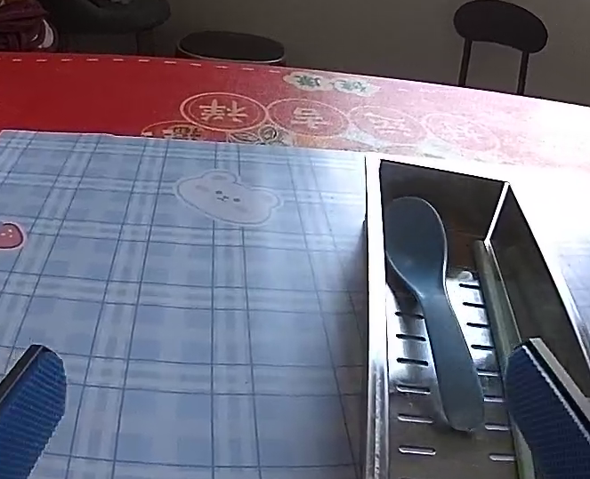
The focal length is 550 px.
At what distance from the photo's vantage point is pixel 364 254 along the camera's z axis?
305mm

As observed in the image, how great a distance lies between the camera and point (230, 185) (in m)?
0.35

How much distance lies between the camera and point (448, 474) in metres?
0.19

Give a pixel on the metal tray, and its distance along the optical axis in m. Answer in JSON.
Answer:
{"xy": [379, 398], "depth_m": 0.167}

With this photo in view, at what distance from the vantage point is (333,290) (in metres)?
0.28

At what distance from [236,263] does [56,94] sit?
10.77 inches

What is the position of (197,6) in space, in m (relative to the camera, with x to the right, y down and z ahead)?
(-0.225, -0.534, 1.167)

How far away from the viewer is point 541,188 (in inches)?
16.11

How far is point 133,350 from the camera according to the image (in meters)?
0.22

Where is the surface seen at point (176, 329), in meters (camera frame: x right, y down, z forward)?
(-0.052, 0.040, 0.237)

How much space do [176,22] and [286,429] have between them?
1.17m

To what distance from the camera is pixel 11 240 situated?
0.27 meters

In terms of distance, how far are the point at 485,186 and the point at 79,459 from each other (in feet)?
0.86

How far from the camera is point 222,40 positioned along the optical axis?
115.2 cm

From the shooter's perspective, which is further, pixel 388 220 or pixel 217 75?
pixel 217 75

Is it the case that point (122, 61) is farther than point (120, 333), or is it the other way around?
point (122, 61)

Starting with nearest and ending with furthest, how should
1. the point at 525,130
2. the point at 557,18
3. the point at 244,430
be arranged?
the point at 244,430, the point at 525,130, the point at 557,18

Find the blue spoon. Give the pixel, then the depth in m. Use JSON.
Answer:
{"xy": [432, 299], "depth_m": 0.262}

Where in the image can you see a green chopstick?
(521, 451)

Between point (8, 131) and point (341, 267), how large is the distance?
270 millimetres
